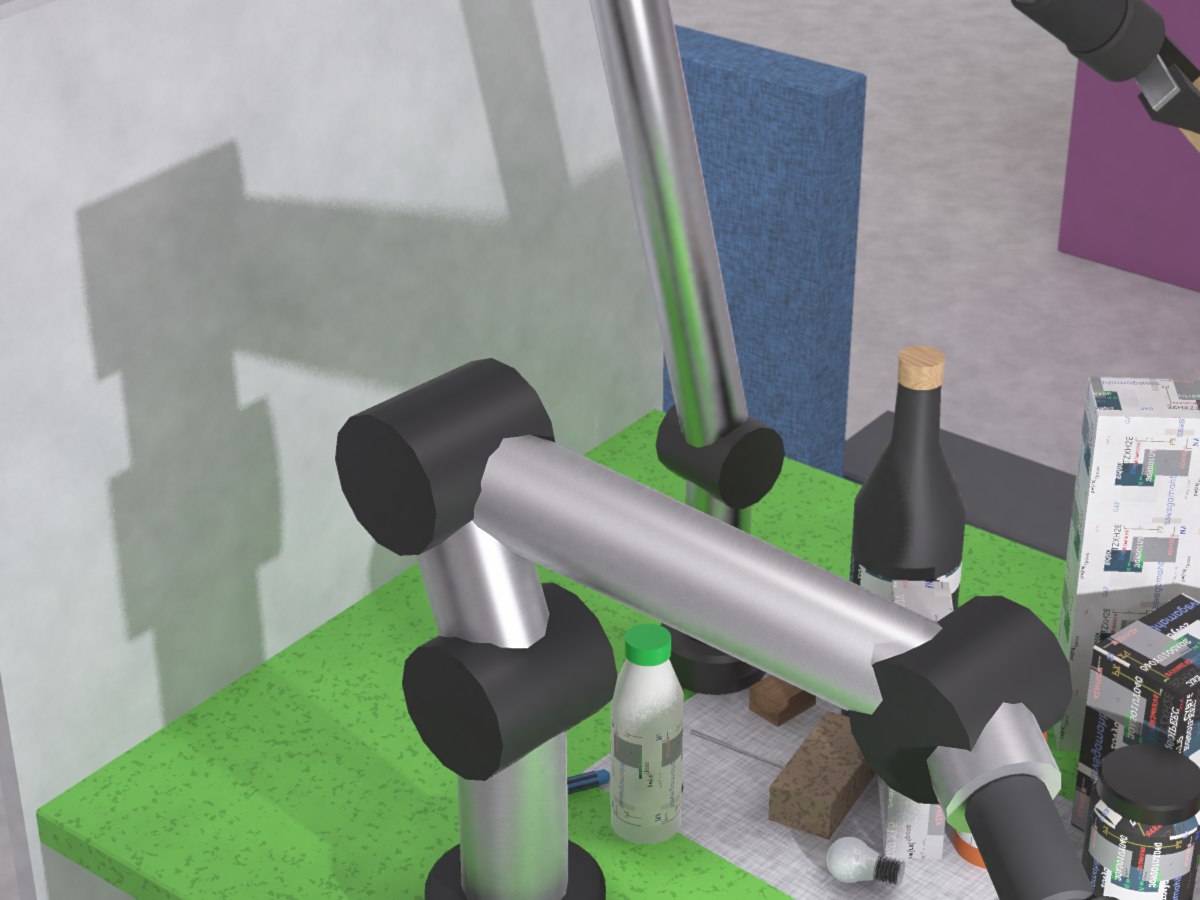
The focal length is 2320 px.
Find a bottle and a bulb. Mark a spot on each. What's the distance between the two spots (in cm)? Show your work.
Bottle: at (646, 740), depth: about 151.3 cm
Bulb: at (862, 863), depth: about 150.6 cm
Offset across the image: about 16.1 cm
Depth offset = 151.3 - 150.6 = 0.7 cm
Total distance = sqrt(offset across the image^2 + depth offset^2) = sqrt(16.1^2 + 0.7^2) = 16.1 cm
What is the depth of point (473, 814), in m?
1.413
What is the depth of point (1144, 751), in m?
1.445
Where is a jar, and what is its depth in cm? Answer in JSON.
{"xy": [1143, 825], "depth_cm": 140.7}
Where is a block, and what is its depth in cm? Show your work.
Location: (778, 700)
Edges: (750, 688), (800, 713)
Span in the image = sqrt((800 - 750)^2 + (713 - 688)^2) = 56 px
Actual span: about 4.1 cm
Distance = focal length * actual span / span in the image = 2320 * 4.1 / 56 = 169.9 cm
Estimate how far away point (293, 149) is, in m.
1.590
